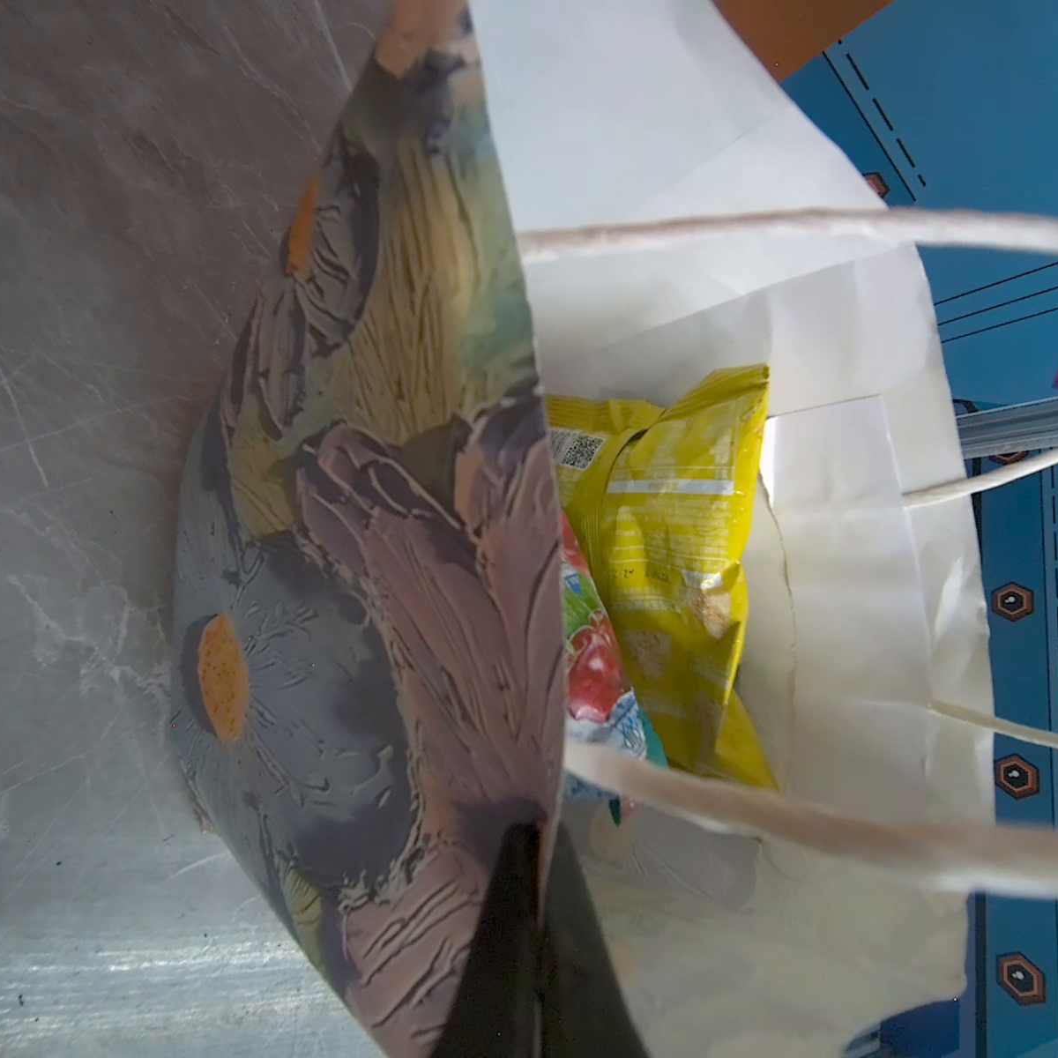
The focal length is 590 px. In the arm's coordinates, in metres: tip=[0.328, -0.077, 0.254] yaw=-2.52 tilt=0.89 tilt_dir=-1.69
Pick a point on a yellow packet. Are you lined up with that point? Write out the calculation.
Yellow packet: pixel (674, 551)
Where the gripper would land if lowered straight down: (218, 696)
Offset right in the image ≈ 0.095 m
Offset up in the image ≈ 0.055 m
Image right, in the arm's axes = (cos(yaw), sin(yaw)) = (cos(-2.52), sin(-2.52)) = (-0.813, -0.582)
Image up, in the arm's axes = (-sin(yaw), cos(yaw)) = (0.582, -0.813)
Move = offset right × image right + offset up × image up = 0.095 × (-0.813, -0.582) + 0.055 × (0.582, -0.813) = (-0.045, -0.100) m
Target = tip + move = (0.328, -0.077) + (-0.045, -0.100) = (0.283, -0.177) m
Length of the move = √((-0.045)² + (-0.100)²) = 0.110 m
Lined up (within 0.02 m)? 0.110 ≥ 0.02, so no
